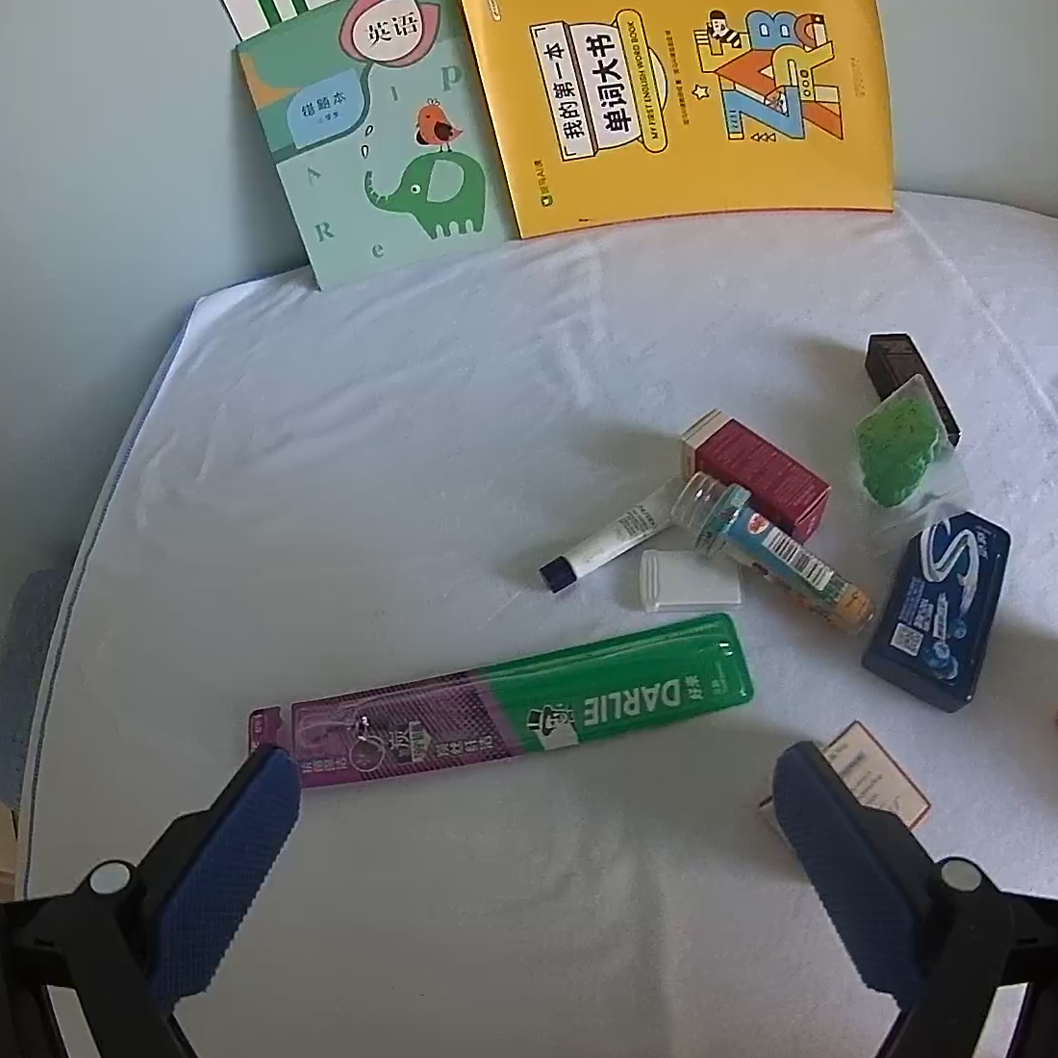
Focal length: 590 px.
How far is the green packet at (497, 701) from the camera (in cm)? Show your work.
Real span ≈ 3.8 cm
Endpoints: (490, 665), (509, 756)
Apparent span = √((509 − 490)² + (756 − 665)²) = 93 px
Depth = focal length × real span ÷ apparent span = 590 × 3.8 ÷ 93 = 24.1 cm
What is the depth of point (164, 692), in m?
0.279
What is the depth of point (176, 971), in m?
0.061
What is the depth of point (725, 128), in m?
0.333
